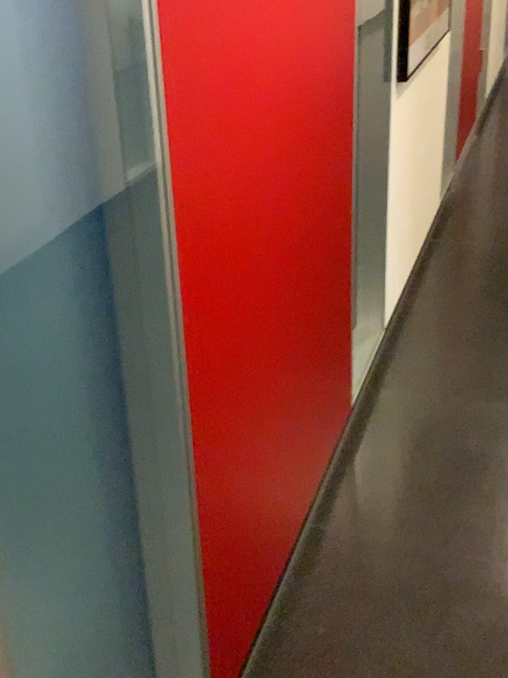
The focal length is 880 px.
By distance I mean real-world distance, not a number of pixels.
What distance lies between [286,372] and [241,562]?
1.22ft

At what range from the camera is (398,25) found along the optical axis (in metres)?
2.52

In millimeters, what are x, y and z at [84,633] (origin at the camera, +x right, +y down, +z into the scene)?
(-239, 413, 1256)

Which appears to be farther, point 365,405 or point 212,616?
point 365,405

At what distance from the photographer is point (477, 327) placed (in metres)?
3.00

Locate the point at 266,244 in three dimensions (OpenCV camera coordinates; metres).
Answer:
(0.02, -0.17, 1.55)

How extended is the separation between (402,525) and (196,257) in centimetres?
113

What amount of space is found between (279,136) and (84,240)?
0.56 metres

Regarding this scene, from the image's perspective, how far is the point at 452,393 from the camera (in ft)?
8.63

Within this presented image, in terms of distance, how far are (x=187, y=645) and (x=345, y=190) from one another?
3.74 ft

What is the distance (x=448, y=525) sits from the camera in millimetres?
2105

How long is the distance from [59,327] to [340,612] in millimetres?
1047

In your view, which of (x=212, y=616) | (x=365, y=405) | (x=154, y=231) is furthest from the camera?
(x=365, y=405)

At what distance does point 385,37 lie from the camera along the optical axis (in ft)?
7.81

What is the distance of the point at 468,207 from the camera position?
4130 mm

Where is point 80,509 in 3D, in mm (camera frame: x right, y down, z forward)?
(-236, 230, 1201)

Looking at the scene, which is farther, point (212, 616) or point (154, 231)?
point (212, 616)

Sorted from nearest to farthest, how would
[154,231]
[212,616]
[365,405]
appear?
1. [154,231]
2. [212,616]
3. [365,405]

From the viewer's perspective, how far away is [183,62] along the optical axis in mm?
1094

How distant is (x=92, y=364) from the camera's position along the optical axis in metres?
1.19

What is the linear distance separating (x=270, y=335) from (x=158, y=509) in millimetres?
446

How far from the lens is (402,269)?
317cm
